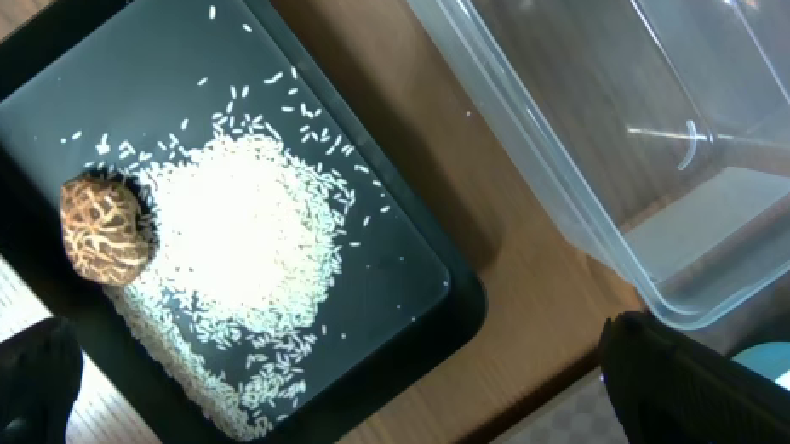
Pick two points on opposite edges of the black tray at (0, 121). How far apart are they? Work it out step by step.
True span ~ 28.5 cm
Edge pixels: (43, 12), (357, 422)
Apparent span = sqrt((357 - 43)**2 + (422 - 12)**2) = 516 px
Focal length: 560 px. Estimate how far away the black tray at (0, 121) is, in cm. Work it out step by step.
Distance from the camera = focal length * true span / apparent span = 560 * 28.5 / 516 = 30.9 cm
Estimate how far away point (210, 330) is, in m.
0.328
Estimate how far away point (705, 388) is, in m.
0.071
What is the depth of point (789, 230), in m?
0.259
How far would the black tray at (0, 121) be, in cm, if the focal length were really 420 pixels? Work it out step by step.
Distance from the camera = focal length * true span / apparent span = 420 * 28.5 / 516 = 23.2 cm
